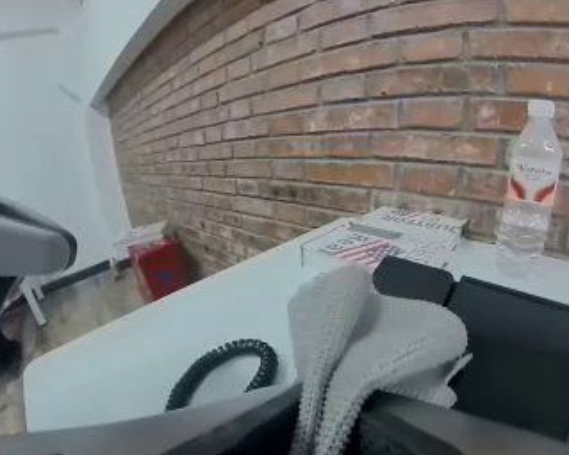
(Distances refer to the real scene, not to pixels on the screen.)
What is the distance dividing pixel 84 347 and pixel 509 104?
65.3 cm

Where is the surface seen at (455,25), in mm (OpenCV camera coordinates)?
(269, -343, 339)

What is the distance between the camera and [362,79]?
0.49 meters

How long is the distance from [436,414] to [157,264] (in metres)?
1.31

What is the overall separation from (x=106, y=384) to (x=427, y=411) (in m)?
0.26

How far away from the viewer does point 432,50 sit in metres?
0.38

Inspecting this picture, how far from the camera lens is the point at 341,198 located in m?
0.60

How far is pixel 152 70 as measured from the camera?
1.20m

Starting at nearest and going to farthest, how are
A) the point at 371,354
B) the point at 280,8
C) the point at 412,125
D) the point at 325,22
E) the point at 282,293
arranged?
the point at 371,354 < the point at 282,293 < the point at 412,125 < the point at 325,22 < the point at 280,8

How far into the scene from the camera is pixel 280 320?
271 millimetres

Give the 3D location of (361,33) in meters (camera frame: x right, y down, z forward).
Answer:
(0.141, -0.389, 0.462)

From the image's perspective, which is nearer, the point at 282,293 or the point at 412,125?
the point at 282,293

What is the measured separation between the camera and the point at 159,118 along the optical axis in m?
1.24

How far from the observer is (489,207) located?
378mm

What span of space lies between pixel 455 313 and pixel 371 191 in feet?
1.50

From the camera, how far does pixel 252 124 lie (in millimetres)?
762

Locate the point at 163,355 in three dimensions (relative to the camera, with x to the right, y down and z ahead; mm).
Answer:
(-119, 120, 233)

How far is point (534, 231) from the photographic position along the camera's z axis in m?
0.25

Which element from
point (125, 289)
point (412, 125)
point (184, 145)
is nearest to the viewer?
point (412, 125)

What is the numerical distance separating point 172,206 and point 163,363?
4.210 feet

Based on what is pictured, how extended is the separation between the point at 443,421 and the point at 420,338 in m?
0.04

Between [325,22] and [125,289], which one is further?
[125,289]

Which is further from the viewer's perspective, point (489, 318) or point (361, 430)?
point (489, 318)
